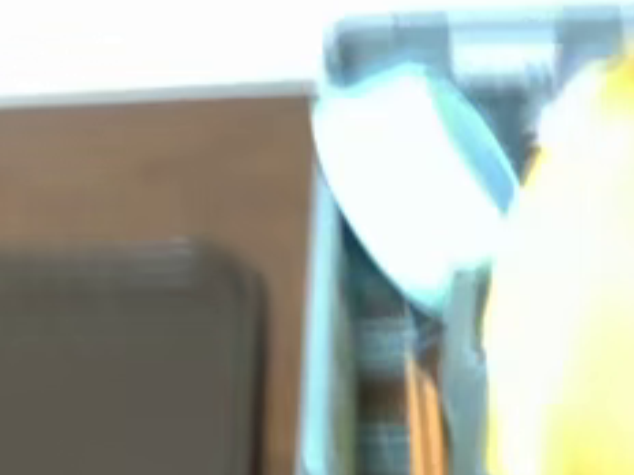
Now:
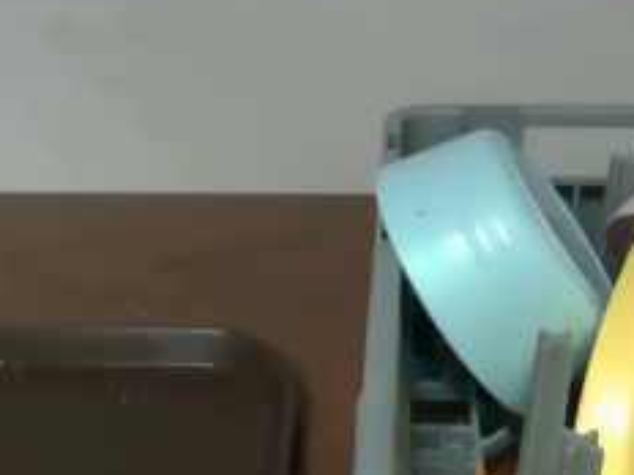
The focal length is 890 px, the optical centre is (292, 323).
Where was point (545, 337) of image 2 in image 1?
[458, 275]
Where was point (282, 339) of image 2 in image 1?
[243, 243]
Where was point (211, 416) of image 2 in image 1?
[186, 321]
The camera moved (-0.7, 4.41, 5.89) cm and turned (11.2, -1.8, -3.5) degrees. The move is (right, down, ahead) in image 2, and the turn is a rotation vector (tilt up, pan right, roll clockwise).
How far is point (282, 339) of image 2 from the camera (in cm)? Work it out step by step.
Same point in image 1: (243, 243)
Lens distortion: small
With the camera's turn undone = (243, 243) rotated by (-11.2, 1.8, 3.5) degrees = (271, 415)
Parallax in y = 415 - 339 = 76 px
Pixels from centre = 415 - 323 = 92 px
Depth = (focal length * move down - pixels from centre * move ahead) / parallax = (890 * 4.41 - 92 * 5.89) / 76 = (3924.9 - 541.88) / 76 = 3383.02 / 76 = 44.5 cm
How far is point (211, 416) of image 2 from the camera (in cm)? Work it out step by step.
Same point in image 1: (186, 321)
Lens distortion: small
With the camera's turn undone = (186, 321) rotated by (-11.2, 1.8, 3.5) degrees = (208, 491)
Parallax in y = 491 - 416 = 75 px
Pixels from centre = 491 - 323 = 168 px
Depth = (focal length * move down - pixels from centre * move ahead) / parallax = (890 * 4.41 - 168 * 5.89) / 75 = (3924.9 - 989.52) / 75 = 2935.38 / 75 = 39.1 cm
